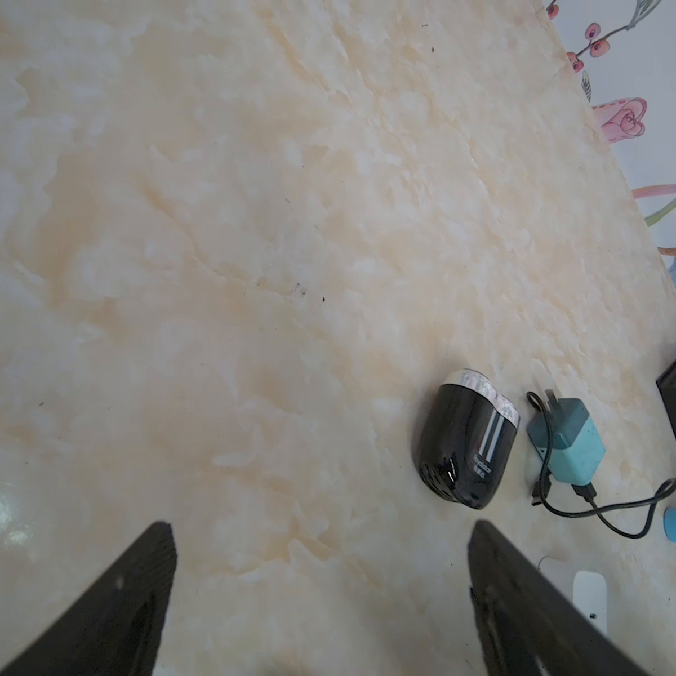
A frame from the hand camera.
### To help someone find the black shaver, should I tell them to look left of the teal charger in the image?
yes

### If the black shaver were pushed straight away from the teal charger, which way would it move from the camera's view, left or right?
left

